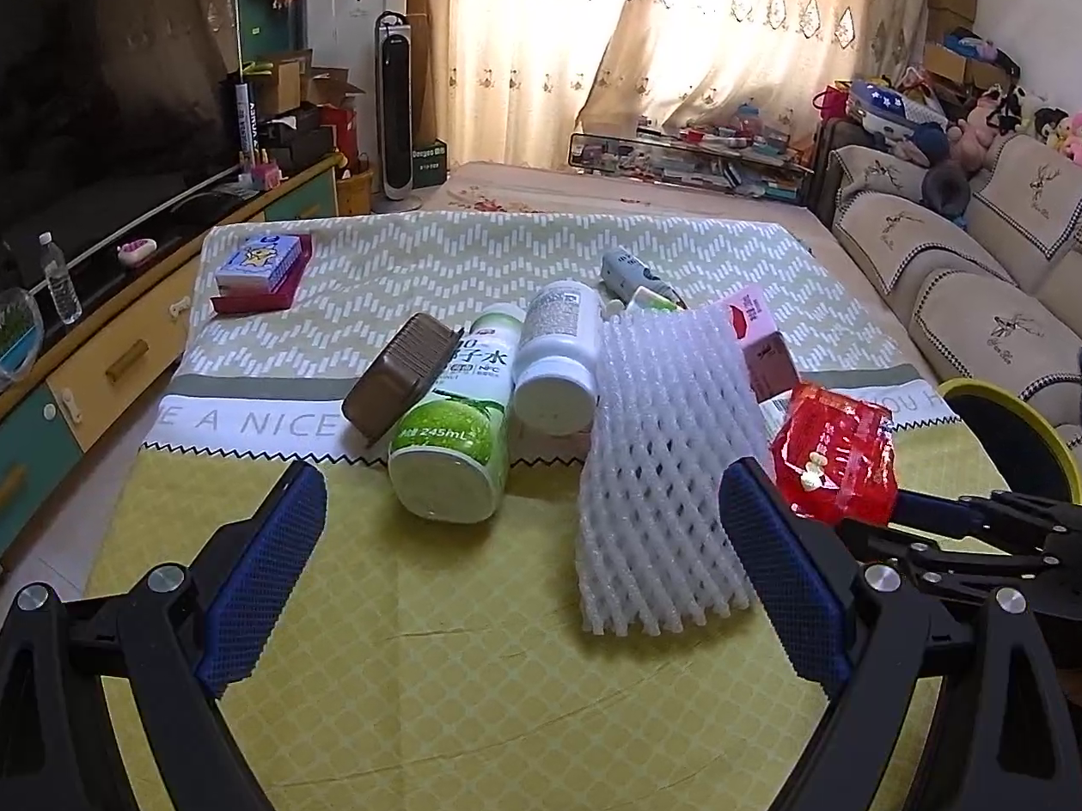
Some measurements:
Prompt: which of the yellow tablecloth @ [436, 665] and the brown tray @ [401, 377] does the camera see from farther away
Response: The brown tray.

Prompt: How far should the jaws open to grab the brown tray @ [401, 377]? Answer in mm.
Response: 30 millimeters.

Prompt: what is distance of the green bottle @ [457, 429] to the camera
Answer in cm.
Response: 22.9 centimeters.

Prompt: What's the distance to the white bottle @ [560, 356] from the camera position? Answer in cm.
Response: 25.1 centimeters.

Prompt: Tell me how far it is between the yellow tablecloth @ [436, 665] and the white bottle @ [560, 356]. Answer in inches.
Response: 6.0 inches.

